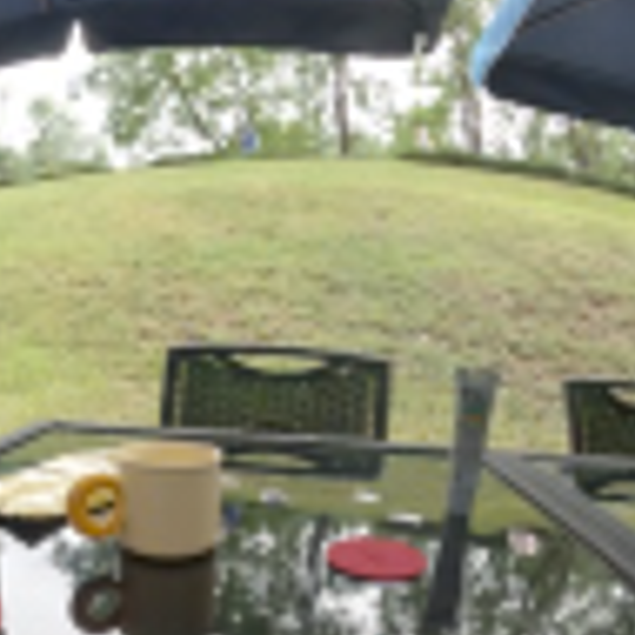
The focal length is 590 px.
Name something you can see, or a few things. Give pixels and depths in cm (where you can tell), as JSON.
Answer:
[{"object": "glass worktop", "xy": [270, 618]}, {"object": "lawn", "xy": [337, 270], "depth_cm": 420.1}, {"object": "tan cup", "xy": [170, 497], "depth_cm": 42.1}]

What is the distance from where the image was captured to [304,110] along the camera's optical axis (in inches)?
201.31

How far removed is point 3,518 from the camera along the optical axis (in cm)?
46.7

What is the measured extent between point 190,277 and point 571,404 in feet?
10.618

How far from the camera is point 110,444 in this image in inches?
32.00

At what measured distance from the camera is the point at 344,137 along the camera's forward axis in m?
5.111

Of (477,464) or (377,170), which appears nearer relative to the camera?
(477,464)

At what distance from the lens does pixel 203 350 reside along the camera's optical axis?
4.035 feet

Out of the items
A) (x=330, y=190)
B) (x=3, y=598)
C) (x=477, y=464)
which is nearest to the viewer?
(x=3, y=598)

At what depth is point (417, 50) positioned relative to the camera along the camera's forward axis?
184.9 cm

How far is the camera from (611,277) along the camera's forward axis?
14.769 feet

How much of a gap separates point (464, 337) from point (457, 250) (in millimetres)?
990

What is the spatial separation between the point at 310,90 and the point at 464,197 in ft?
5.444

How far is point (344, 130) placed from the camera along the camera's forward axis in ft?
16.762

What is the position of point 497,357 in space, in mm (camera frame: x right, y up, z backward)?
(1173, -218, -3662)

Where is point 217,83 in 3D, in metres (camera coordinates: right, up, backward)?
(-0.826, 2.191, -5.052)

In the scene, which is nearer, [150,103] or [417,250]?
[417,250]

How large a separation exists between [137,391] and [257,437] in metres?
2.459
